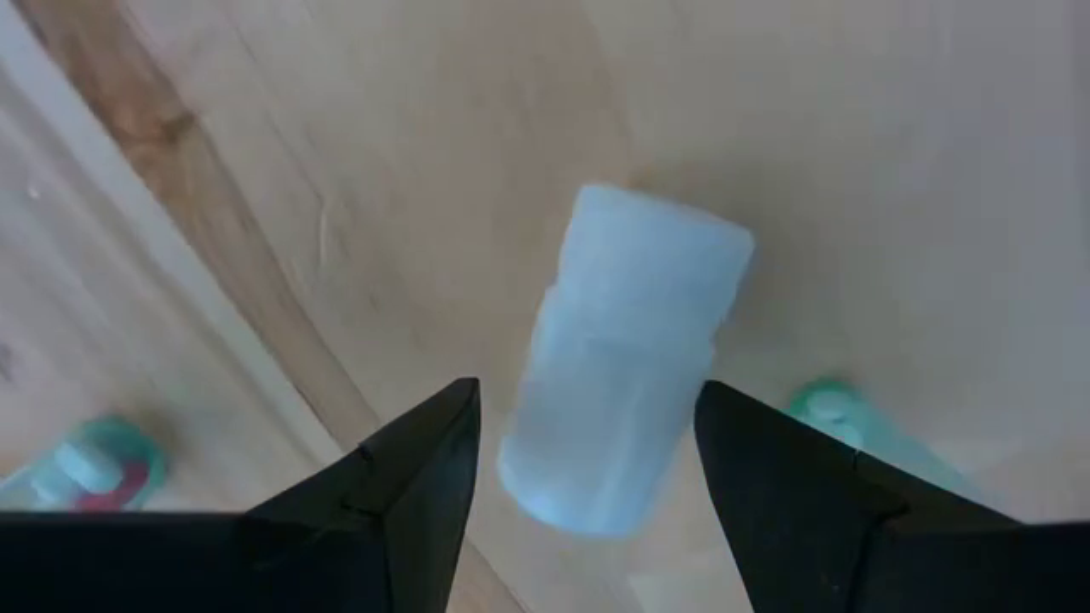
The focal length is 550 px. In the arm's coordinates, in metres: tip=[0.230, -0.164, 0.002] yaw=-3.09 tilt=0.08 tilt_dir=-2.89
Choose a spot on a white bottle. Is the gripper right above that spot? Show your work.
White bottle: at (653, 254)
Where the gripper would land: (599, 407)
Offset right in the image ≈ 0.008 m
Offset up in the image ≈ 0.032 m
Image right, in the arm's axes = (cos(yaw), sin(yaw)) = (cos(-3.09), sin(-3.09)) = (-0.999, -0.052)
Image up, in the arm's axes = (-sin(yaw), cos(yaw)) = (0.052, -0.999)
Move = offset right × image right + offset up × image up = 0.008 × (-0.999, -0.052) + 0.032 × (0.052, -0.999) = (-0.006, -0.032) m
Goal = tip + move = (0.230, -0.164) + (-0.006, -0.032) = (0.224, -0.196) m
Distance to move = √((-0.006)² + (-0.032)²) = 0.033 m
Lined up (within 0.02 m)? 0.033 ≥ 0.02, so no
